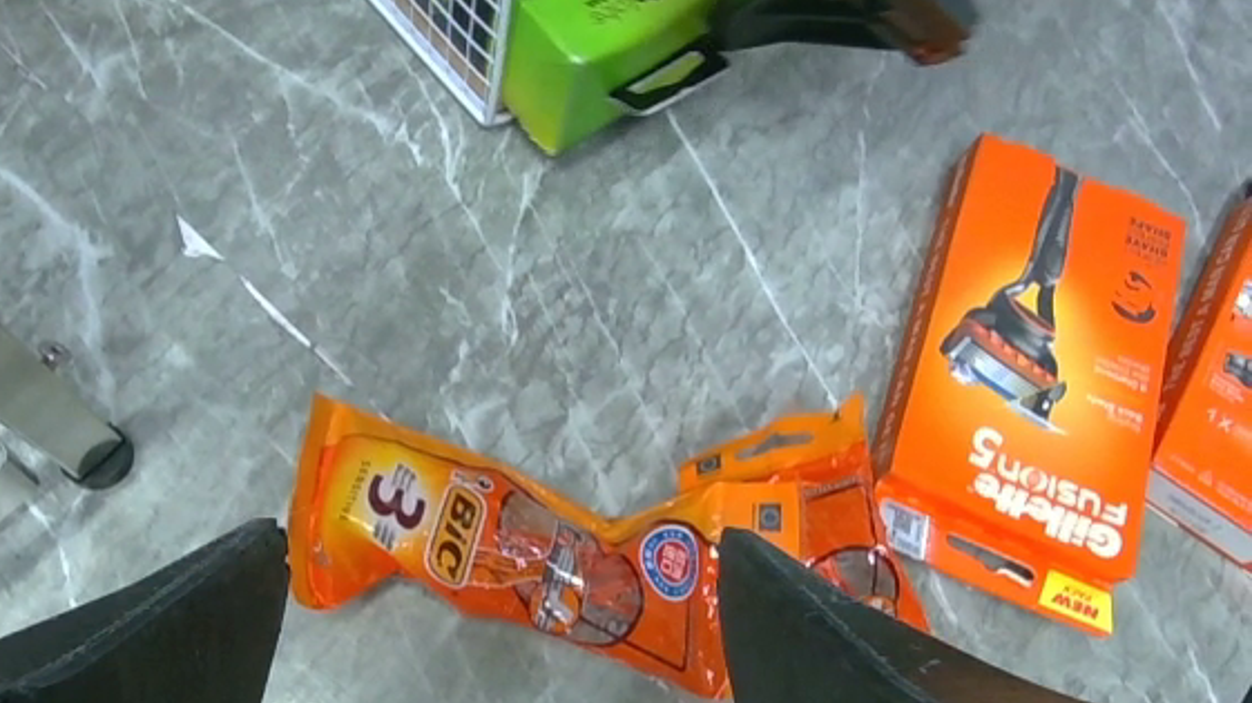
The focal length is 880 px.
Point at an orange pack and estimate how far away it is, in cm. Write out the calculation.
Position in the image: (1021, 407)
Edge pixels: (903, 347), (1155, 414)
Size in pixels = sqrt((1155 - 903)^2 + (414 - 347)^2) = 261 px
Physical size ≈ 10.3 cm
Distance = focal length * physical size / size in pixels = 880 * 10.3 / 261 = 34.7 cm
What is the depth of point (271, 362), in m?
0.33
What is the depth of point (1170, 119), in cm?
43.5
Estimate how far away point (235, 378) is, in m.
0.33
